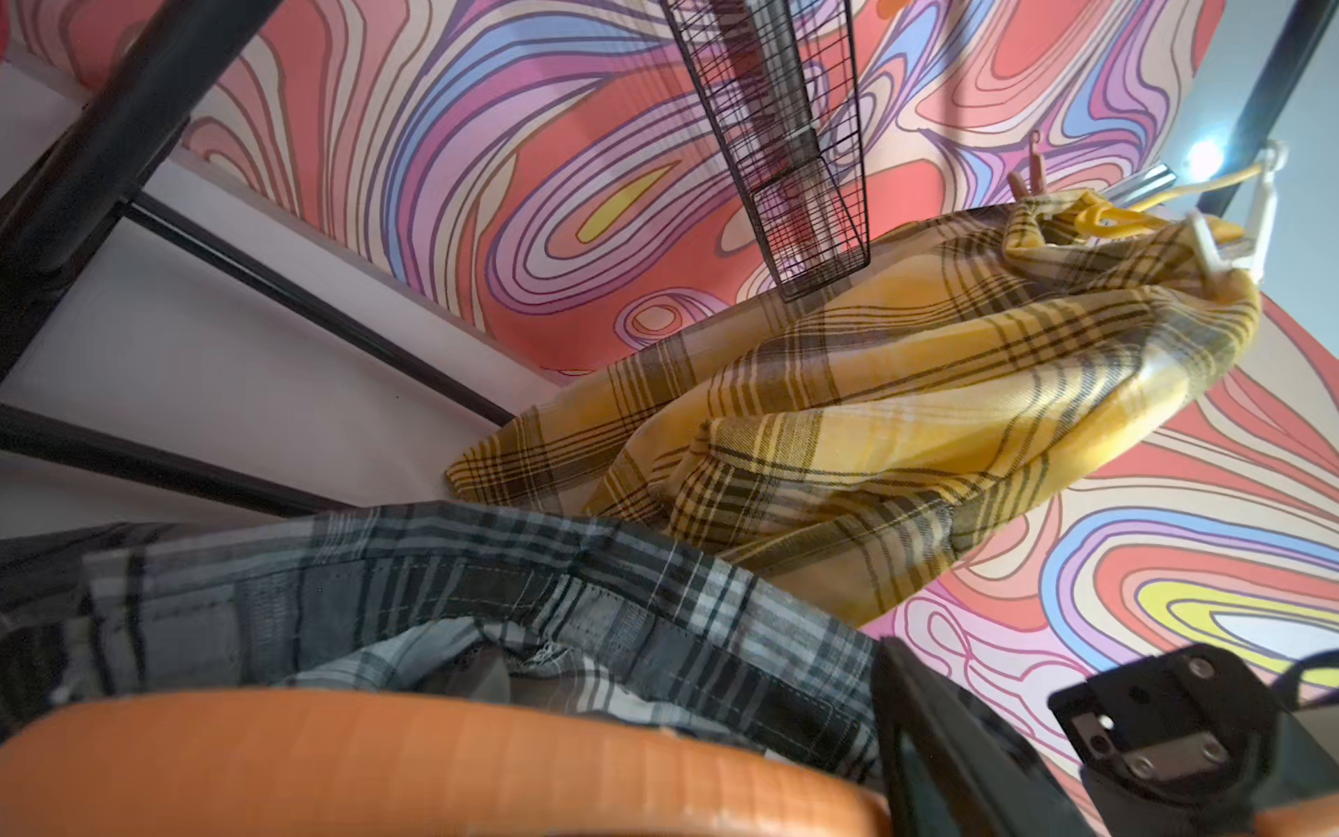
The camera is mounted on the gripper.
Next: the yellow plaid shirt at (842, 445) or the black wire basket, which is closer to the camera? The yellow plaid shirt
